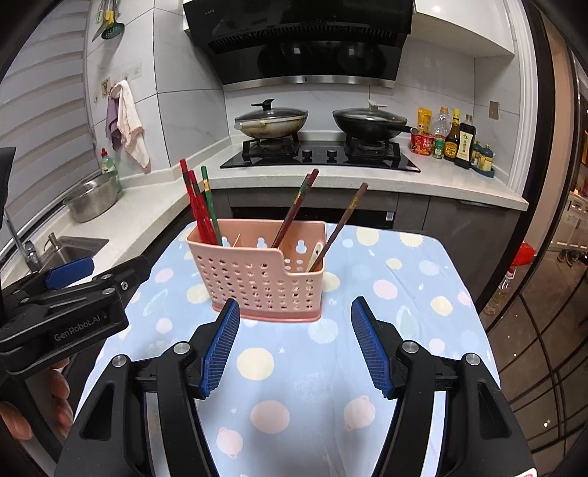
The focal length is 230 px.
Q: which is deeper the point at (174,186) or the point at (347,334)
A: point at (174,186)
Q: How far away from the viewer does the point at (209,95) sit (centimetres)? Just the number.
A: 89.4
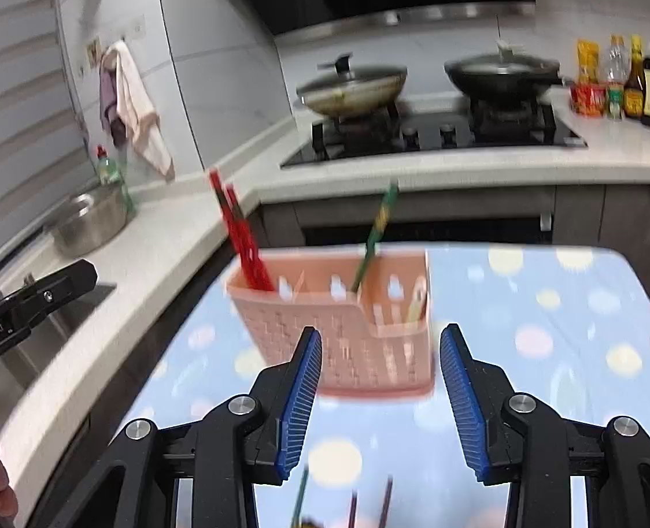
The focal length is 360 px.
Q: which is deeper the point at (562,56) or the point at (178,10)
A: point at (562,56)
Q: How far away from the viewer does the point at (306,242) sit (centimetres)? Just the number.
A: 89.6
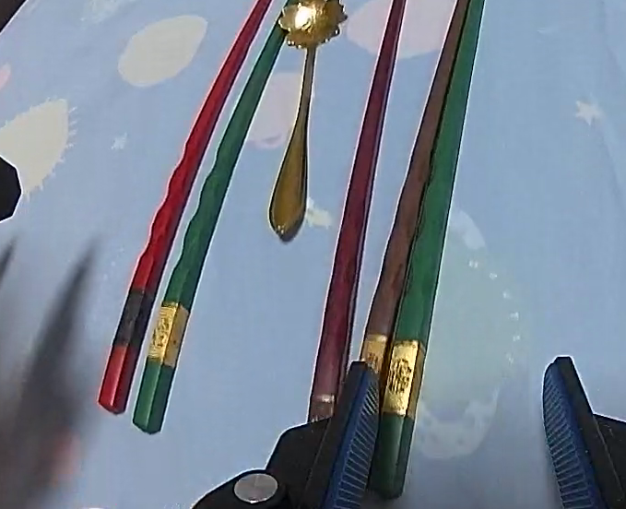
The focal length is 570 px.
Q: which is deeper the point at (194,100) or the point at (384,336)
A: point at (194,100)
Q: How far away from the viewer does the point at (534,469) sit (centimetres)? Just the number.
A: 12.0
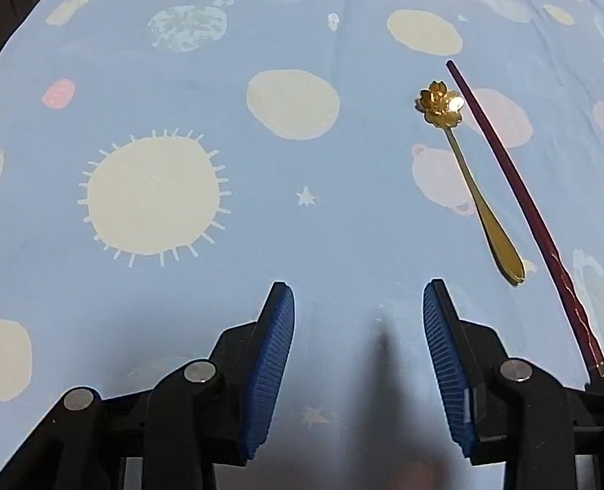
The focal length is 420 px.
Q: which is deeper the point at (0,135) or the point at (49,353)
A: point at (0,135)
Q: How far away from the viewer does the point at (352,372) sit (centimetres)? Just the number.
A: 15.5
